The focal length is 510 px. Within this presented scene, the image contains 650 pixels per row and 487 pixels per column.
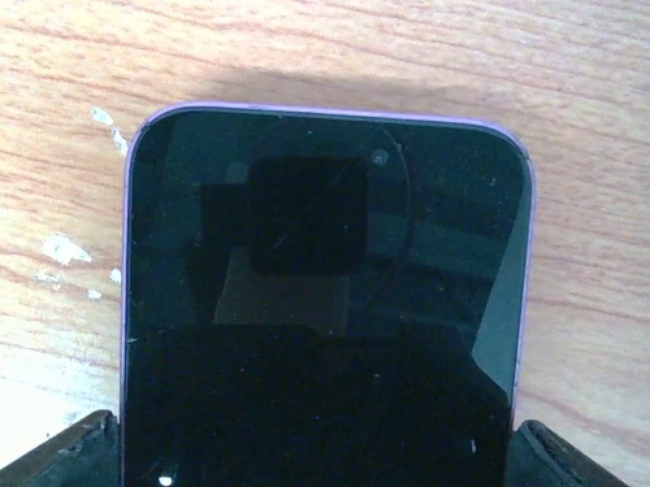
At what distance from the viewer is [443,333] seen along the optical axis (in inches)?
3.56

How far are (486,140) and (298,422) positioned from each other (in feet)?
0.194

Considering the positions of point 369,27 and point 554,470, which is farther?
point 369,27

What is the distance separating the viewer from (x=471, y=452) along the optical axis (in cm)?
9.0

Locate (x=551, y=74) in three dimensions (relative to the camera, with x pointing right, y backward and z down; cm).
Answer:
(4.6, -10.5, -3.4)

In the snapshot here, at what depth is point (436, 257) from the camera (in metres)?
0.090

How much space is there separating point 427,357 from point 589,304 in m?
0.041

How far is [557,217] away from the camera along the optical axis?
0.105 metres

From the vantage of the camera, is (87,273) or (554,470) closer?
(554,470)

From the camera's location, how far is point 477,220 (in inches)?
3.56

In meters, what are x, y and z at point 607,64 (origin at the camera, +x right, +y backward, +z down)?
(0.057, -0.106, -0.036)

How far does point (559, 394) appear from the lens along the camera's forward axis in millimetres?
106

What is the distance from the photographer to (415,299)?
9.0 centimetres

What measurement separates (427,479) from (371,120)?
0.211ft

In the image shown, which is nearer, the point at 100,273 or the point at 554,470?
the point at 554,470

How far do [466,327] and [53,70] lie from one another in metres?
0.092

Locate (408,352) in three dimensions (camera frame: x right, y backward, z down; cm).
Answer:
(1.5, -9.0, 1.9)

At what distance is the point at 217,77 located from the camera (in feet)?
0.330

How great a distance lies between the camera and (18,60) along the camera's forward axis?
9.8cm

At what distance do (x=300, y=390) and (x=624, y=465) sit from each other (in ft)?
0.240

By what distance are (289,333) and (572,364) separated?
2.40 inches
